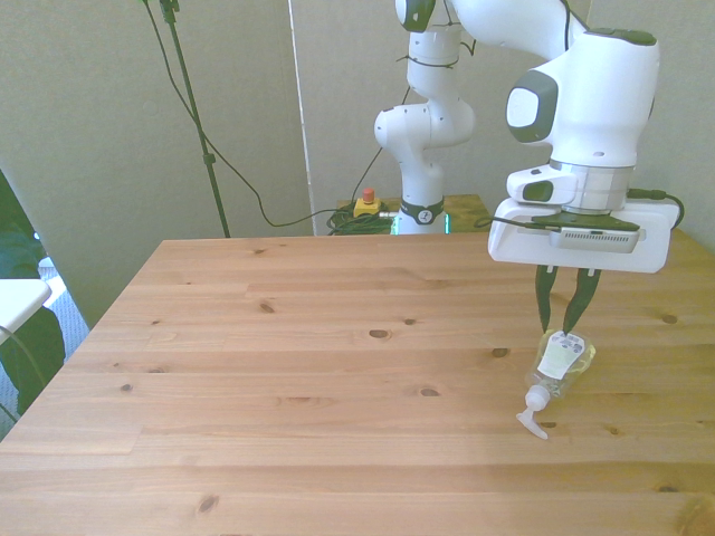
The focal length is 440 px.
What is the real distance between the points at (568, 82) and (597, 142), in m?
0.073
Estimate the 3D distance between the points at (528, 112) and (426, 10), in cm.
36.7
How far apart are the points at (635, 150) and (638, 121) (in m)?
0.033
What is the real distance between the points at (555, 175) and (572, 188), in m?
0.022
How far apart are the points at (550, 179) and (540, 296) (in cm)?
16.1
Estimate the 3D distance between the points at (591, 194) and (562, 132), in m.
0.076
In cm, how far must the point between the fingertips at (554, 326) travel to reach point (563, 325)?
1.1
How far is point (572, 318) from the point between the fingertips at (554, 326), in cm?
2.8
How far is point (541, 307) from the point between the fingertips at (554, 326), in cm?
3.8
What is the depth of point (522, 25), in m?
0.634
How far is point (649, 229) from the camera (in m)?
0.499
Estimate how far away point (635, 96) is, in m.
0.434
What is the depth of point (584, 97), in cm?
45.1
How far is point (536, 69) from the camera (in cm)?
52.7
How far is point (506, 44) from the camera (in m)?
0.666
